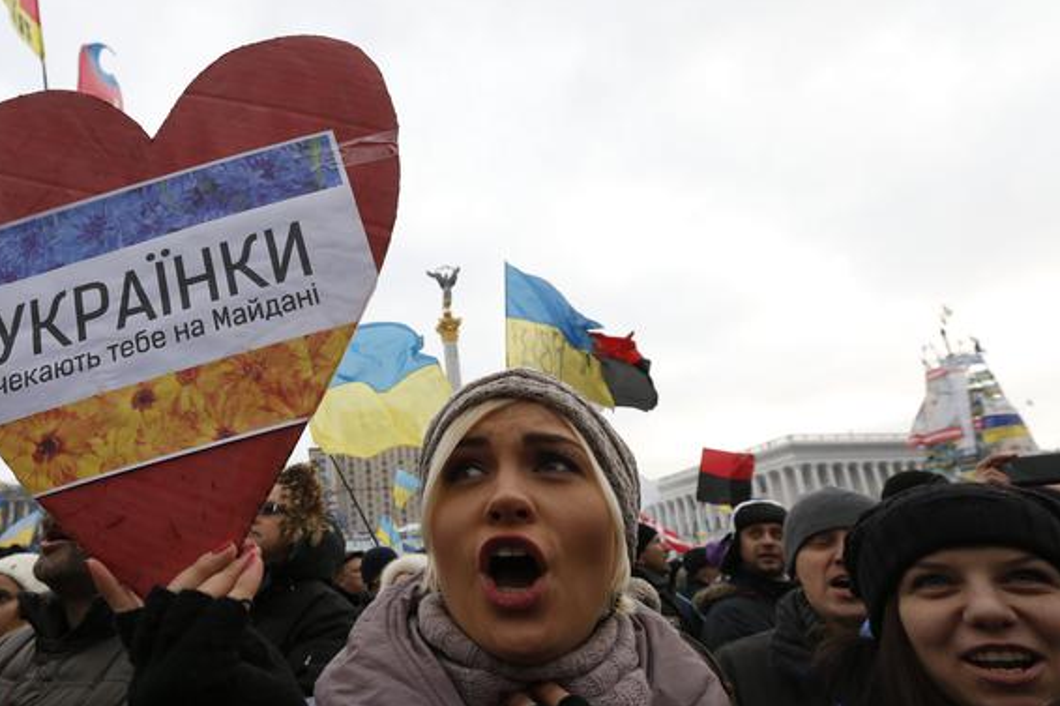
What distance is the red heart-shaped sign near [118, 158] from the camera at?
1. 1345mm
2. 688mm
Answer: 2
